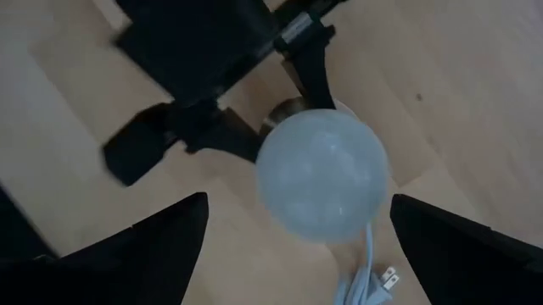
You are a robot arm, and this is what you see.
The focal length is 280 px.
Distance between the surface at x=220, y=223 and the surface at x=213, y=215 please
(Unit: mm)
Answer: 10mm
Find the depth of the surface at x=213, y=215. (Unit: mm)
Answer: 265mm
camera to the surface at x=72, y=83 distance pls
(Unit: mm)
Answer: 259mm
What distance is there between the surface at x=3, y=246 and the surface at x=72, y=83? (Unit: mm)
Answer: 184mm
What distance separates the surface at x=35, y=252 from the camera? (Unit: mm)
Answer: 283mm
